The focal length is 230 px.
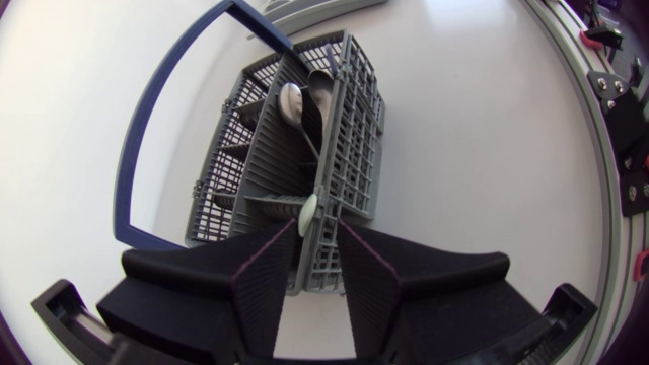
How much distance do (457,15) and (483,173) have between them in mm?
265

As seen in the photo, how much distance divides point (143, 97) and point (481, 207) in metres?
0.282

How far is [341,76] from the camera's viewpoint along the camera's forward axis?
0.165 metres

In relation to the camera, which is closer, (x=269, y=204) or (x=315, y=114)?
(x=269, y=204)

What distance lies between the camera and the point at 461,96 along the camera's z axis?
0.220 metres

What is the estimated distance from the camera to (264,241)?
69mm

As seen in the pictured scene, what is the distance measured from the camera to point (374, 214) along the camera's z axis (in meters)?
0.230

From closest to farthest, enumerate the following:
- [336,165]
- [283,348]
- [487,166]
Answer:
[336,165], [487,166], [283,348]

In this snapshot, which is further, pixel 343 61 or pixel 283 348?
pixel 283 348

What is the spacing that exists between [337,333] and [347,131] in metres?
0.206

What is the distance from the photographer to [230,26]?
786mm

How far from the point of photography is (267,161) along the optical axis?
19.9 centimetres

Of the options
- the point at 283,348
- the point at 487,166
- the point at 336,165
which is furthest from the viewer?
the point at 283,348

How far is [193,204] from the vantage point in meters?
0.211

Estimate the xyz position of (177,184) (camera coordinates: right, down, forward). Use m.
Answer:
(-0.352, 0.048, 0.515)

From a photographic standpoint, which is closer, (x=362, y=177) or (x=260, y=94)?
(x=362, y=177)

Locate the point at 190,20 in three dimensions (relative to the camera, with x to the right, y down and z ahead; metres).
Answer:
(-0.456, -0.528, 0.626)

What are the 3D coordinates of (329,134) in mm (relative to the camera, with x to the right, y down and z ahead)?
(9, -20, 151)

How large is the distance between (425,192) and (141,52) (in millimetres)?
797

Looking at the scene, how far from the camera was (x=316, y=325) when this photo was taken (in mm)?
212

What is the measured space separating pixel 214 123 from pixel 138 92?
29.8cm

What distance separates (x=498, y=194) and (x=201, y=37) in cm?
92.7

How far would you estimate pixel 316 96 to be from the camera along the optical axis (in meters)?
0.176
